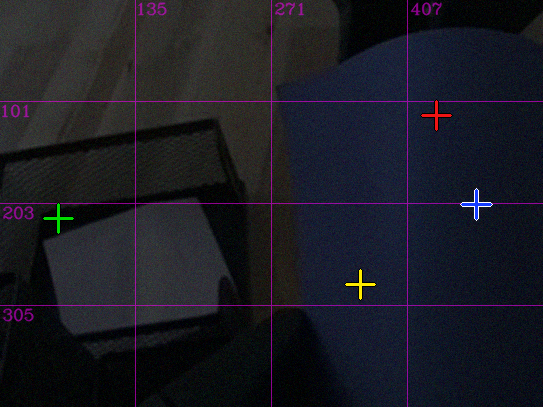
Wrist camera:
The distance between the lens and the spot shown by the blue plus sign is 83 mm.
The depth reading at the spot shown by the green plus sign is 357 mm.
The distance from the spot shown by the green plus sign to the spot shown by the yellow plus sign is 293 mm.
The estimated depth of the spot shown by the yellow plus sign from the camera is 88 mm.
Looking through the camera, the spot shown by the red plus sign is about 85 mm away.
